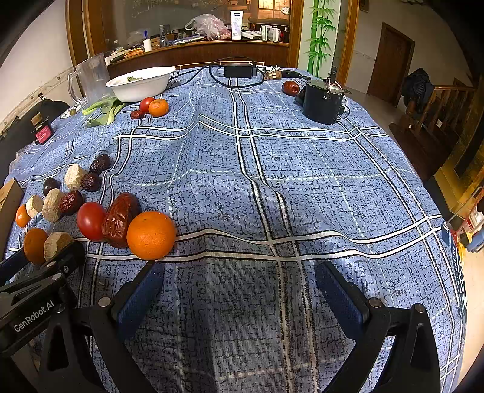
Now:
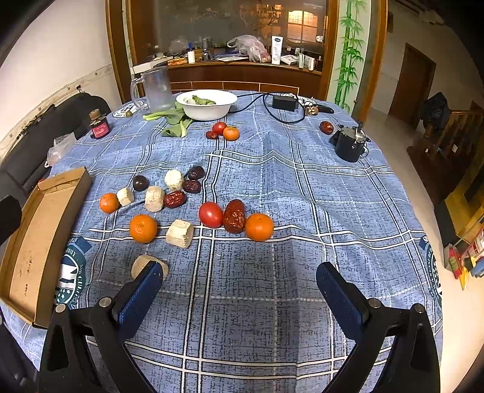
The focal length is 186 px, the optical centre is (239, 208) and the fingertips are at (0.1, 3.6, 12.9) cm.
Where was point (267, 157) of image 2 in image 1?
[193, 125]
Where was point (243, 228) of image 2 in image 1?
[126, 239]
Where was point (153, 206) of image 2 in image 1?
[50, 216]
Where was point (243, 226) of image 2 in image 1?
[123, 236]
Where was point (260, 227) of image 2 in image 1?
[145, 236]
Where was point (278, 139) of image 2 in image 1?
[214, 102]
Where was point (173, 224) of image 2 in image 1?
[47, 240]
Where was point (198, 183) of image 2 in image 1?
[96, 176]
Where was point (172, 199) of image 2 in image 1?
[64, 204]
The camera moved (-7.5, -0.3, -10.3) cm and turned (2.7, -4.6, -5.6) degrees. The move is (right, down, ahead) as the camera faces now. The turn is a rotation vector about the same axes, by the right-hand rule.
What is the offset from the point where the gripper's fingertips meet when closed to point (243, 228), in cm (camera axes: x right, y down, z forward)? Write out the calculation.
Match in image 1: (126, 239)
Lens distortion: too large to triangulate
Estimated depth ~ 21.7 cm
Right of the camera = (x - centre x) * depth / focal length = (243 - 239) * 21.7 / 186 = 0.5 cm
Down from the camera = (y - centre y) * depth / focal length = (228 - 208) * 21.7 / 186 = 2.3 cm
Offset = (right, down, depth) - fingertips = (0.5, 2.3, 21.7) - (0.1, 3.6, 12.9) = (0.4, -1.3, 8.8) cm
Between the fingers? no
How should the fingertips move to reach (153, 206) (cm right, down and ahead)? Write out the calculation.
Match in image 1: (50, 216)
Lens distortion: too large to triangulate
Estimated depth ~ 23.8 cm
Right of the camera ~ -11.8 cm
Down from the camera ~ -0.2 cm
Offset = (right, down, depth) - fingertips = (-11.8, -0.2, 23.8) - (0.1, 3.6, 12.9) = (-11.9, -3.8, 10.9) cm
Between the fingers? no
